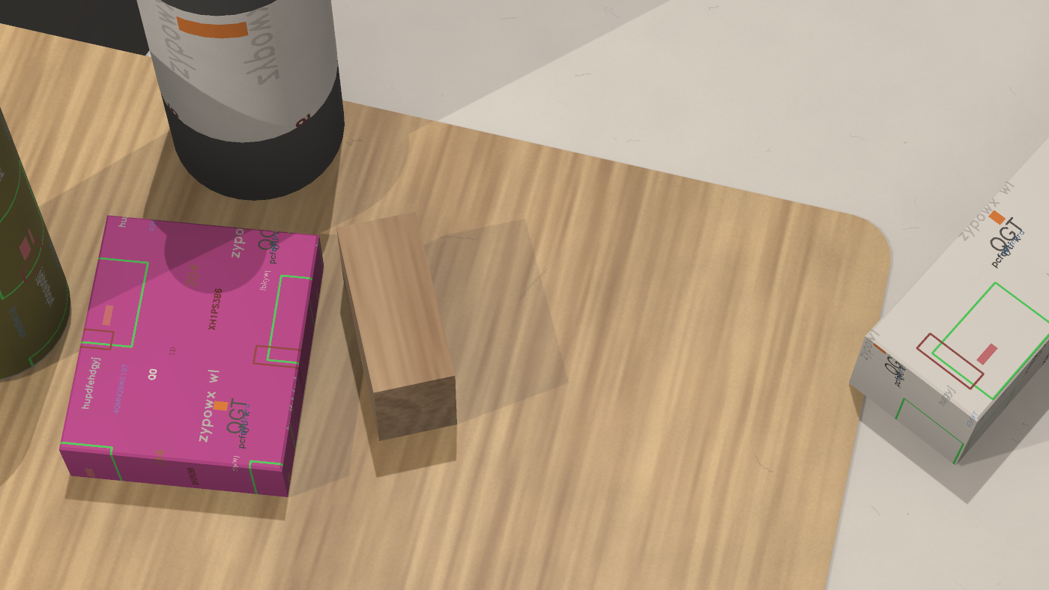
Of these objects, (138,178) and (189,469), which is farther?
(138,178)

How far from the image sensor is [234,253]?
29.01 inches

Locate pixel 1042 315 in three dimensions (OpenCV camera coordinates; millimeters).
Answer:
(164, 7, 715)

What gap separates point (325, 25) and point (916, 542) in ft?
0.821

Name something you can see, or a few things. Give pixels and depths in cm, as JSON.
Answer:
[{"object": "block", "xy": [398, 326], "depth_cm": 70.9}]

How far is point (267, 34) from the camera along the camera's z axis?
684 mm

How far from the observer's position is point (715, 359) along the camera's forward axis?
2.456ft

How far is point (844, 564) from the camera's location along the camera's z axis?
2.358 ft

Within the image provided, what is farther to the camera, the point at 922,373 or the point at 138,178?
the point at 138,178

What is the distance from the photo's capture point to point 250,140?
736 millimetres

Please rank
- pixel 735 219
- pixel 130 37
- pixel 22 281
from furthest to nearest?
1. pixel 130 37
2. pixel 735 219
3. pixel 22 281

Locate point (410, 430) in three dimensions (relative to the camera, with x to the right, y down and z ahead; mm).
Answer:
(-37, 44, 732)

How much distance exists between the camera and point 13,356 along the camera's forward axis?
72.7 cm

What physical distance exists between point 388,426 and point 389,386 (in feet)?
0.095

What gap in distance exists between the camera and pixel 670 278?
0.761 meters

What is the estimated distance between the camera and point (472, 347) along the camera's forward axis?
2.459 ft

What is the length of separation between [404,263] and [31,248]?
0.116 meters

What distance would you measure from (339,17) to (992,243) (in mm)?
246
